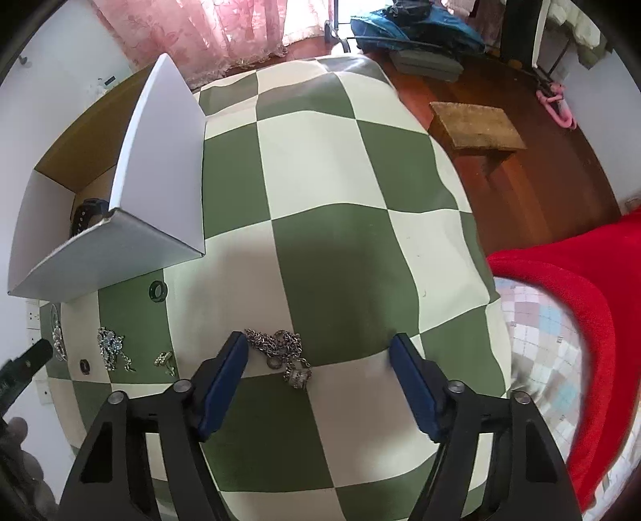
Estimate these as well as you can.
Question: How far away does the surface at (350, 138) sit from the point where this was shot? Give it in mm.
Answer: Around 154 millimetres.

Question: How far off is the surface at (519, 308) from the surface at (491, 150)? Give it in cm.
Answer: Around 51.1 centimetres.

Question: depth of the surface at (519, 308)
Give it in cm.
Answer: Around 18.1 centimetres.

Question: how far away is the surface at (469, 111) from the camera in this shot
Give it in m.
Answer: Around 0.460 metres.

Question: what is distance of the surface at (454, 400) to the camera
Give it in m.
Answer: Around 0.065 metres.

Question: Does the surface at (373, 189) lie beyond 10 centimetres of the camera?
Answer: Yes.

